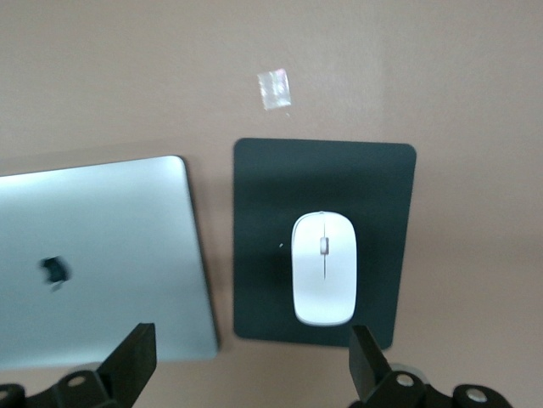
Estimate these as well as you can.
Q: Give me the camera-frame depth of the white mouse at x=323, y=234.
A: 29.3 cm
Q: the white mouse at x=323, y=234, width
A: 5.7 cm
